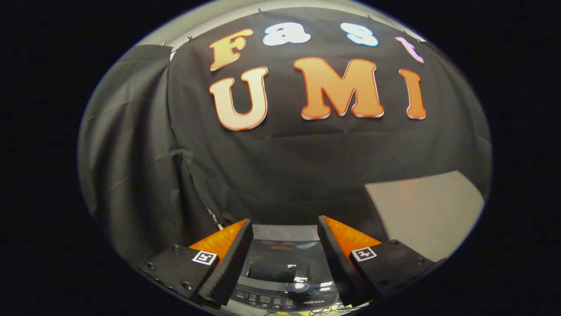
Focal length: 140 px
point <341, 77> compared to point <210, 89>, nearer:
point <341, 77>
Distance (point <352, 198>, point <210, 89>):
39.8 inches
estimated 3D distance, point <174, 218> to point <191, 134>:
22.3 inches
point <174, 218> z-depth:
20.7 inches
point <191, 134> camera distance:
26.5 inches
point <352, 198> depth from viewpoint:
25.4 inches
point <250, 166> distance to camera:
27.8 inches
